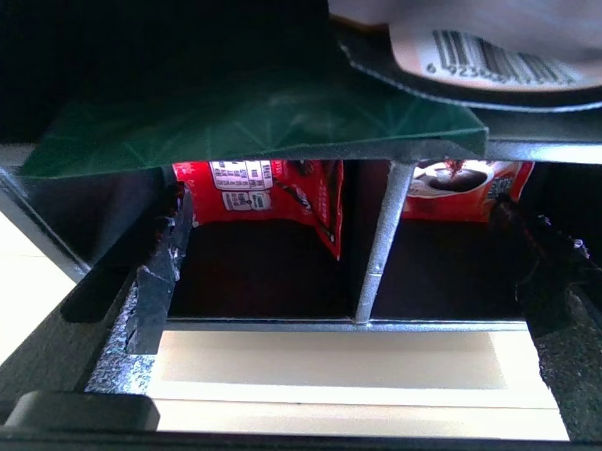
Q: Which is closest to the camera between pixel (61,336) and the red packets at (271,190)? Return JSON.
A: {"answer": "pixel (61,336)"}
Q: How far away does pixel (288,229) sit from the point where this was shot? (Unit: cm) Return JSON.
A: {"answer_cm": 16.3}
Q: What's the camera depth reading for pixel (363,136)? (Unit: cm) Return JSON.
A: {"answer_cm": 6.7}
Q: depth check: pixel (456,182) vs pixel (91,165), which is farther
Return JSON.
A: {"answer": "pixel (456,182)"}
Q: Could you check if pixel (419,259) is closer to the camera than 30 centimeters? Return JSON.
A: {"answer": true}
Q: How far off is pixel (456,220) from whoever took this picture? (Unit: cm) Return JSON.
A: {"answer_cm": 16.6}
